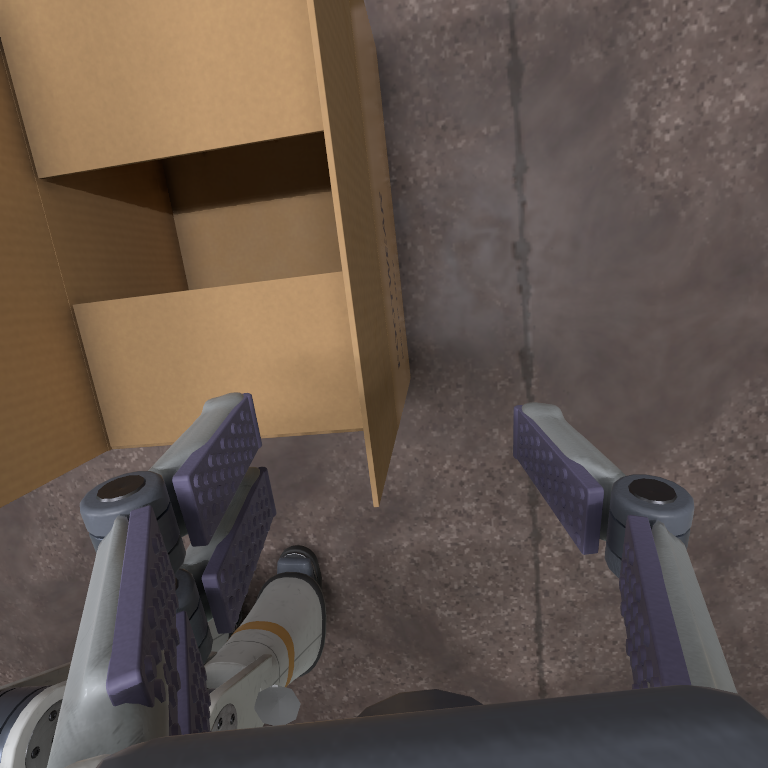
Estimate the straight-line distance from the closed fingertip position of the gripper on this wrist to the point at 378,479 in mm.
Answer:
188

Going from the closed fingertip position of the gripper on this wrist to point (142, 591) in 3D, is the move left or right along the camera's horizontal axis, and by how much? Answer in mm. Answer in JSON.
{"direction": "left", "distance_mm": 36}

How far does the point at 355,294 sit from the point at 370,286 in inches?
2.84

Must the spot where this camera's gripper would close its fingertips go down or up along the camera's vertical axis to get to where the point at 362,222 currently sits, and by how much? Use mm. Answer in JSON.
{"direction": "up", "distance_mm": 149}

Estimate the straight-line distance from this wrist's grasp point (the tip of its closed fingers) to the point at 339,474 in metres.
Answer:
0.641

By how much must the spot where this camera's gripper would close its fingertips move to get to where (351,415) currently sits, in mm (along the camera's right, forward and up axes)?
(-36, 336, -10)

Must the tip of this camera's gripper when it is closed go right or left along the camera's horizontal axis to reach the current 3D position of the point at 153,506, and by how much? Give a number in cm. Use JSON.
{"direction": "left", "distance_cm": 4.6}

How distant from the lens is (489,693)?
825 millimetres

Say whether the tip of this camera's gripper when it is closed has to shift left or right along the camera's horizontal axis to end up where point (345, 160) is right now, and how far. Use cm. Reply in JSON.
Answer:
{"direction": "left", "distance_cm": 2.8}

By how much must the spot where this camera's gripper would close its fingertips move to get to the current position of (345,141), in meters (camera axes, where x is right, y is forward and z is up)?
(-0.028, 0.169, 0.188)

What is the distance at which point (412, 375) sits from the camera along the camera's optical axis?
0.699m

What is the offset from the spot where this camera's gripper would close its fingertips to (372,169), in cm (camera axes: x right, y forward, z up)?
(-1.4, 30.7, 23.6)

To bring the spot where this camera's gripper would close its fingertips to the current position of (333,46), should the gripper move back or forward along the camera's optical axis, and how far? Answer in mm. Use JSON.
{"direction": "forward", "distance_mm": 155}

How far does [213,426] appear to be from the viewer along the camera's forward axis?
4.40 inches

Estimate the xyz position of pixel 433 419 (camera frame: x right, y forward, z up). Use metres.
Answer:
(0.080, 0.712, -0.057)

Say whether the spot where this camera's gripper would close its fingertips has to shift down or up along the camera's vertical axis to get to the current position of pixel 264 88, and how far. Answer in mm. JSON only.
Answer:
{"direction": "up", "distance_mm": 293}

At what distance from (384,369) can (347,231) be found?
0.146 metres

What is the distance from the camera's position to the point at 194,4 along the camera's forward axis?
0.393m

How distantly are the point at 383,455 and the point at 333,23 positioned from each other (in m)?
0.302

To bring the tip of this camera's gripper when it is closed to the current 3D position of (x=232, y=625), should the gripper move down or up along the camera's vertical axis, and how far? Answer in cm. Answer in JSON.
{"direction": "down", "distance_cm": 3.4}
